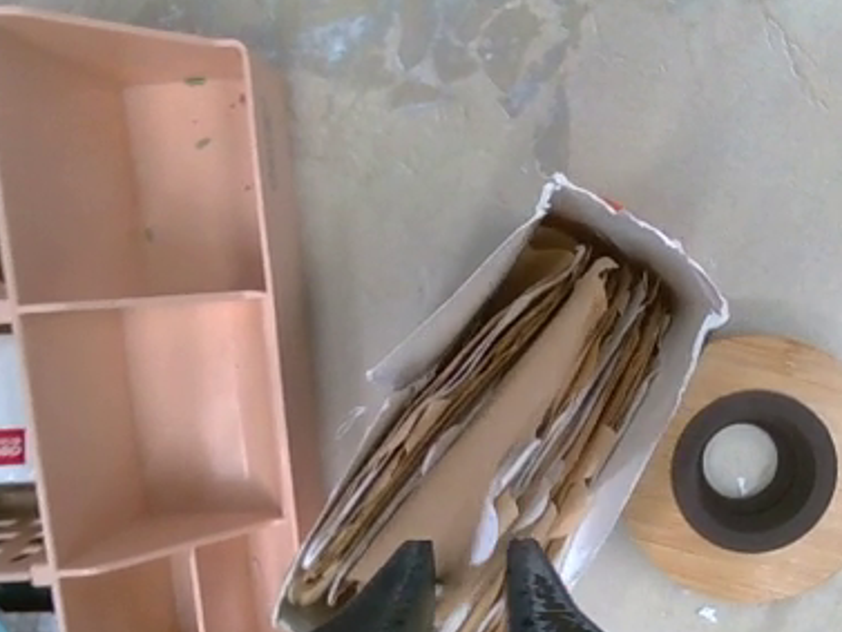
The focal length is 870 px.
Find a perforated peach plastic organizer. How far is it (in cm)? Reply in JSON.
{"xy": [72, 184], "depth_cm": 28.3}
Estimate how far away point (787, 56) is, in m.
0.32
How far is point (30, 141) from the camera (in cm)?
26.0
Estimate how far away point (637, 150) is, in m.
0.33
